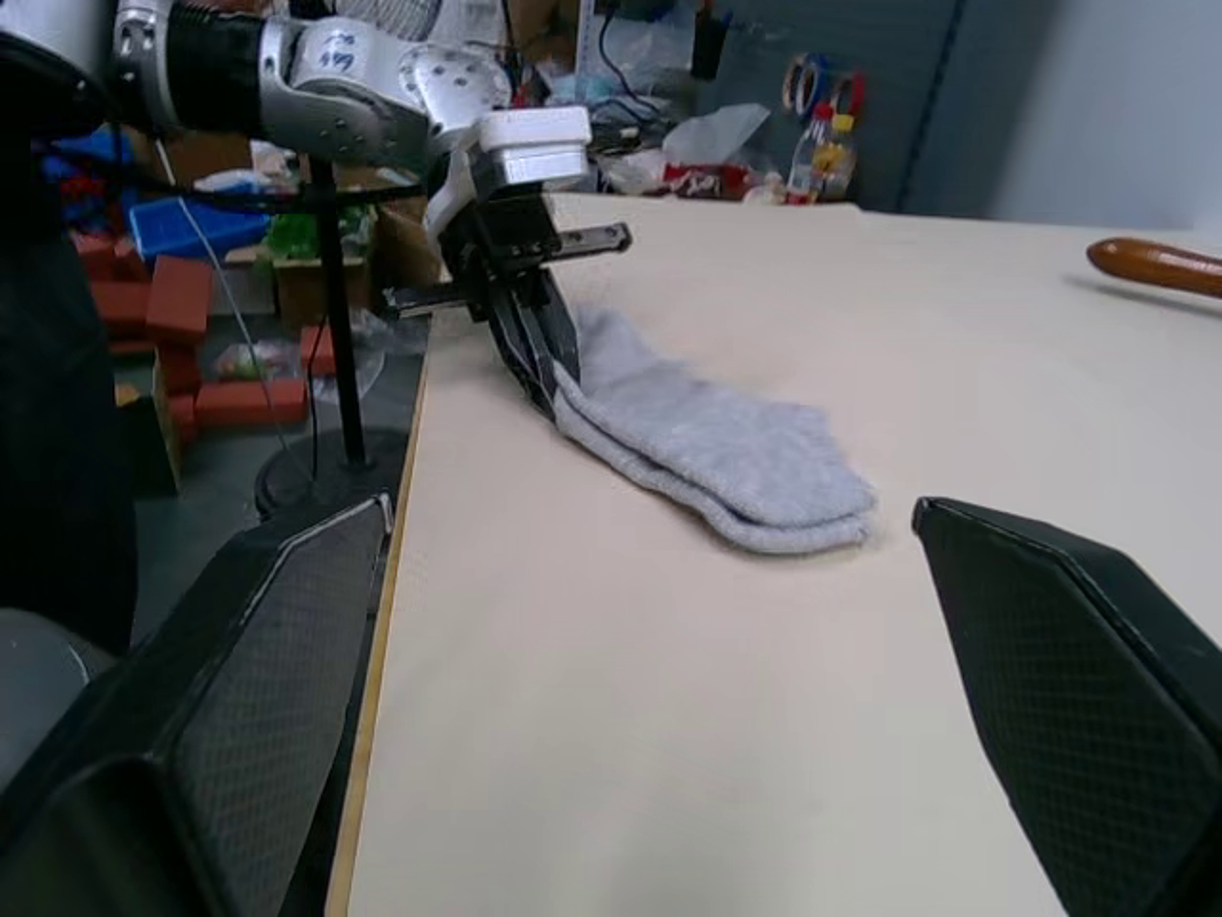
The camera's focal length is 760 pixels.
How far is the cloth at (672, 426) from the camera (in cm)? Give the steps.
True span ~ 15.2 cm
Opposite edges: (555, 370), (865, 519)
Span in pixels = sqrt((865 - 555)**2 + (519 - 370)**2) = 344 px
Depth = focal length * true span / span in pixels = 760 * 15.2 / 344 = 33.6 cm
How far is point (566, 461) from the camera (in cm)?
31.1
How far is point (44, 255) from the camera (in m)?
0.490
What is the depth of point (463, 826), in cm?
17.4
